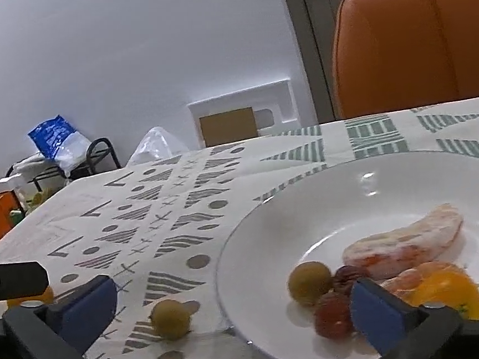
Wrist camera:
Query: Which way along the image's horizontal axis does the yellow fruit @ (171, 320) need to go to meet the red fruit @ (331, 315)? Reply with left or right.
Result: right
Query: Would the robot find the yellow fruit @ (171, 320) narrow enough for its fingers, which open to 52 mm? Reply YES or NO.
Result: YES
